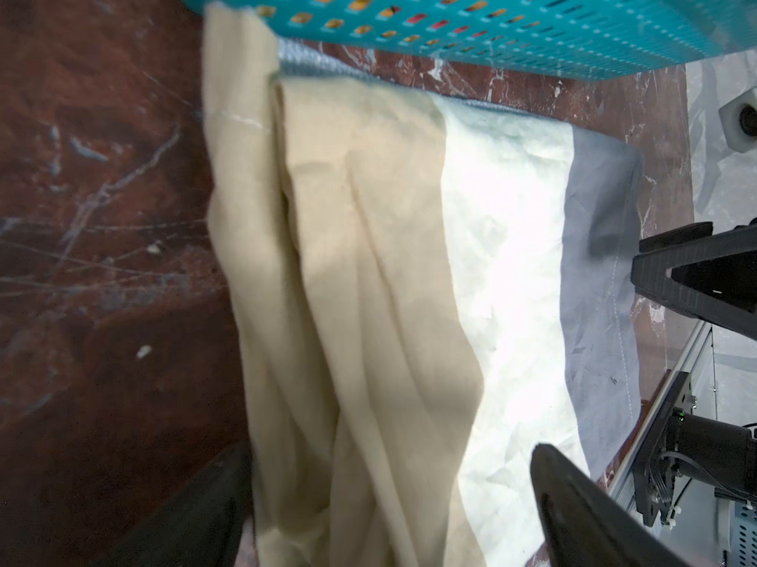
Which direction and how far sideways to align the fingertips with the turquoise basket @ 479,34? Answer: right by 3.3 cm
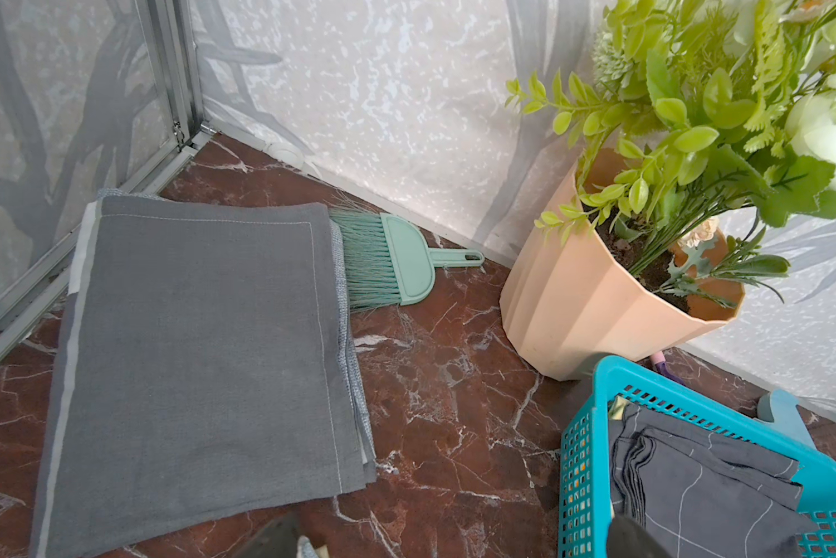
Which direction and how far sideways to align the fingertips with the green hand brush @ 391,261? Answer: left by 6.8 cm
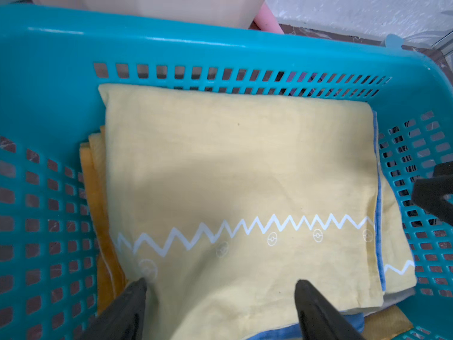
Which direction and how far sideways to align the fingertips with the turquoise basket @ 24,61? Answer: left by 9.0 cm
